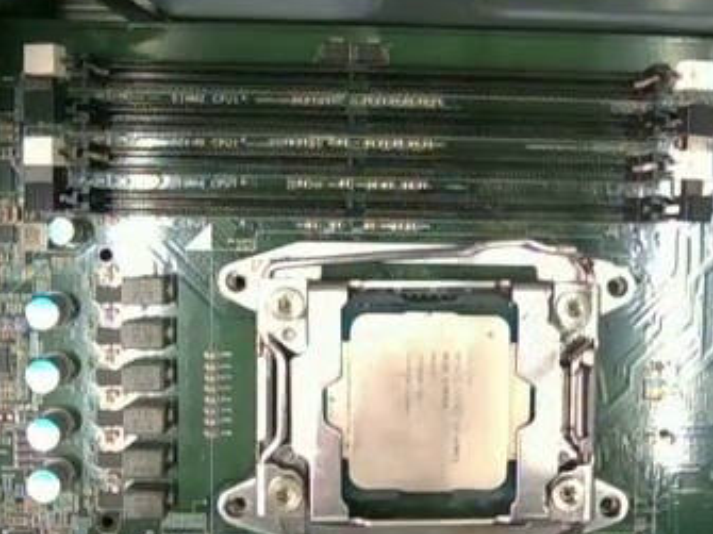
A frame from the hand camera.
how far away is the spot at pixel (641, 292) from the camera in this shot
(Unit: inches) Approximately 8.3 in.
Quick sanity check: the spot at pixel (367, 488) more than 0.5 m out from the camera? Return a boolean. False
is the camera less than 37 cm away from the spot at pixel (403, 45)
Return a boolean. True
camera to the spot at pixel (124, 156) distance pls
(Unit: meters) 0.209 m.
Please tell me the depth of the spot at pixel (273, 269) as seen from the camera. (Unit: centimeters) Close to 20.8 cm.
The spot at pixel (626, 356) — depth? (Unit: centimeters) Close to 21.2 cm.
